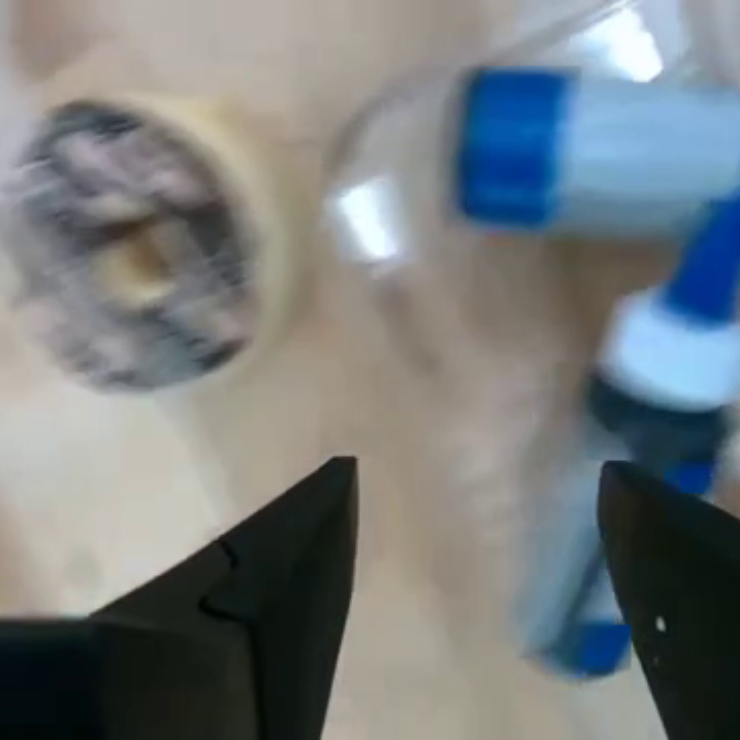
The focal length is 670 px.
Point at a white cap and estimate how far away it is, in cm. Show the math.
Location: (675, 360)
Edge pixels: (662, 403), (691, 322)
Size in pixels = √((691 − 662)² + (403 − 322)²) = 86 px
Real size ≈ 1.7 cm
Depth = focal length × real size / size in pixels = 670 × 1.7 / 86 = 13.2 cm
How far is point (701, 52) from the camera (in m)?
0.160
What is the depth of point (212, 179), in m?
0.166
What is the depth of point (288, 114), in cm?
18.7
